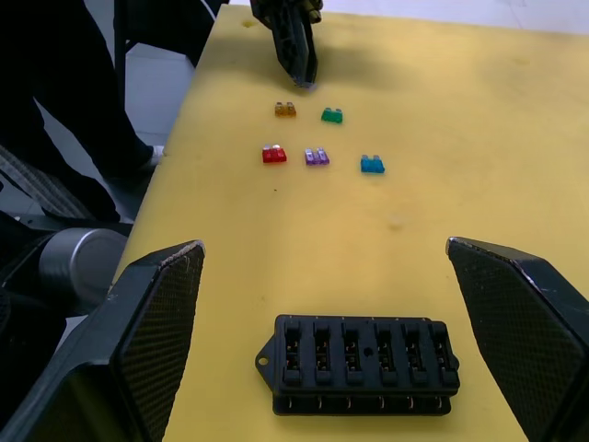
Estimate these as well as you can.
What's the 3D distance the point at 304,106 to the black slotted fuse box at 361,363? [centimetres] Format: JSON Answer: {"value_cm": 23.6}
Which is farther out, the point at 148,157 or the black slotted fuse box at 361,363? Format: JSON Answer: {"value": "point at 148,157"}
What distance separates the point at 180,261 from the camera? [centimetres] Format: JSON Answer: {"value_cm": 8.3}
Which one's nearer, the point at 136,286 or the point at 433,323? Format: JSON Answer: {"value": "point at 136,286"}
